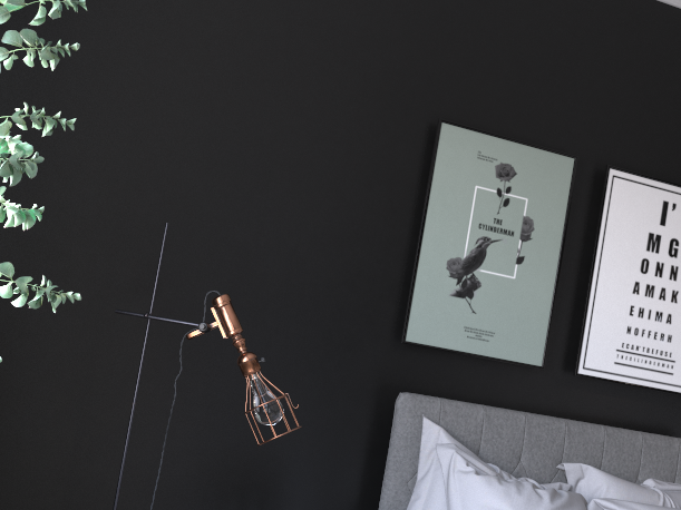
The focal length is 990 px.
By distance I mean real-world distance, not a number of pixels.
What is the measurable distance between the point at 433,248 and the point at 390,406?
0.77m

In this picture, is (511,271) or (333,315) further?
(511,271)

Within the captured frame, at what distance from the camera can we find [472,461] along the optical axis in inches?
171

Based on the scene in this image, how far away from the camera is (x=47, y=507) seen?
4010mm

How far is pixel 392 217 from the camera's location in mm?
4674

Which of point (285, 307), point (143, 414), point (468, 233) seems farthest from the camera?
point (468, 233)

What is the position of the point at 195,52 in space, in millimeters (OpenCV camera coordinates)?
(-635, -884, 4330)

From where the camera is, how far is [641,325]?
5.14 m

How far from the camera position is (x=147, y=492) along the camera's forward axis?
4.18 metres

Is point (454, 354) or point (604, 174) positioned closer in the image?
point (454, 354)

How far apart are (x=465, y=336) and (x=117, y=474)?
1.75m

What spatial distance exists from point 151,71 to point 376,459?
80.0 inches

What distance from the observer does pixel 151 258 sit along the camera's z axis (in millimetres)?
4219

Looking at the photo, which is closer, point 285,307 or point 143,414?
point 143,414

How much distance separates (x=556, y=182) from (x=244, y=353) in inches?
83.0

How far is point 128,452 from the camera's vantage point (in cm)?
415

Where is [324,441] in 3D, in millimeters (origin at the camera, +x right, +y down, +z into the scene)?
(-72, 855, 4501)

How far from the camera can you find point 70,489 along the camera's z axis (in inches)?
160

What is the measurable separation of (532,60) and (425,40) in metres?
0.60

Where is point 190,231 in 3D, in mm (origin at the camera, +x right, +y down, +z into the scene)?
(-657, -105, 4293)

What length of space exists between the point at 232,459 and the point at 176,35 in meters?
1.88

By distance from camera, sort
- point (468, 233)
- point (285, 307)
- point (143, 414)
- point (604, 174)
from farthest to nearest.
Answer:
1. point (604, 174)
2. point (468, 233)
3. point (285, 307)
4. point (143, 414)

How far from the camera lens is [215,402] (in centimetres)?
431
